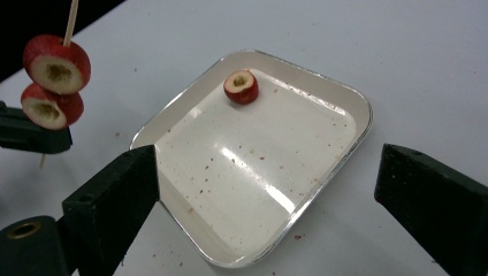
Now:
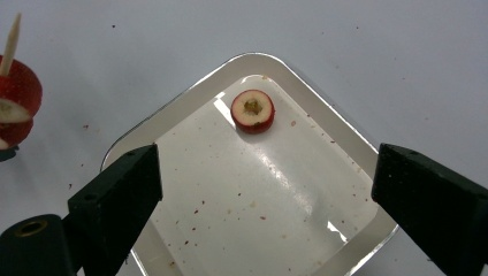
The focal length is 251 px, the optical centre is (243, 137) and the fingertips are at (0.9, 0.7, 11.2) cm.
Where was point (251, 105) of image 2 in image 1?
[239, 81]
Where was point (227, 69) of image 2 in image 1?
[219, 67]
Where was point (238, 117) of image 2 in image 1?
[229, 89]
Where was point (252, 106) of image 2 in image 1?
[239, 81]
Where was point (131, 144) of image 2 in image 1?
[151, 134]
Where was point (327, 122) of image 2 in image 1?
[300, 81]
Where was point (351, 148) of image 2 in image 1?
[324, 94]
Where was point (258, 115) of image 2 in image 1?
[244, 85]
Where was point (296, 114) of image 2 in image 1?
[276, 85]
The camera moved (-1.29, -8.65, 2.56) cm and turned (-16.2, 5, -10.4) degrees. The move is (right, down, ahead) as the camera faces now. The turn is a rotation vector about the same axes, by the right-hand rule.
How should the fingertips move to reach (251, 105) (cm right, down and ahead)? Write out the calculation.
Match in image 1: (239, 81)
Lens distortion: small
Without the rotation = (239, 81) rotated by (16.2, -5, 10.4) degrees = (234, -3)
Disparity in y = -3 − 105 = -108 px
Pixels from centre = -3 − 137 = -140 px
Depth = (focal length × move down − pixels from centre × move ahead) / disparity = (251 × (-8.65) − (-140) × 2.56) / (-108) = (-2171.15 − (-358.4)) / (-108) = -1812.75 / (-108) = 16.8 cm
Right of the camera = (x − centre x) × depth / focal length = (251 − 243) × 16.8 / 251 = 0.5 cm
Down from the camera = (y − centre y) × depth / focal length = (105 − 137) × 16.8 / 251 = -2.1 cm
Offset = (right, down, depth) − fingertips = (0.5, -2.1, 16.8) − (0.9, 0.7, 11.2) = (-0.4, -2.8, 5.6) cm
Is that point where the fingertips would close? no
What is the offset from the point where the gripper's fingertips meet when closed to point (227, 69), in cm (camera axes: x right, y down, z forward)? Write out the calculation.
Match in image 1: (219, 67)
Lens distortion: small
Without the rotation = (219, 67) rotated by (16.2, -5, 10.4) degrees = (214, -26)
Disparity in y = -26 − 69 = -95 px
Pixels from centre = -26 − 137 = -163 px
Depth = (focal length × move down − pixels from centre × move ahead) / disparity = (251 × (-8.65) − (-163) × 2.56) / (-95) = (-2171.15 − (-417.28)) / (-95) = -1753.87 / (-95) = 18.5 cm
Right of the camera = (x − centre x) × depth / focal length = (227 − 243) × 18.5 / 251 = -1.2 cm
Down from the camera = (y − centre y) × depth / focal length = (69 − 137) × 18.5 / 251 = -5.0 cm
Offset = (right, down, depth) − fingertips = (-1.2, -5.0, 18.5) − (0.9, 0.7, 11.2) = (-2.1, -5.7, 7.3) cm
Is that point where the fingertips would close? no
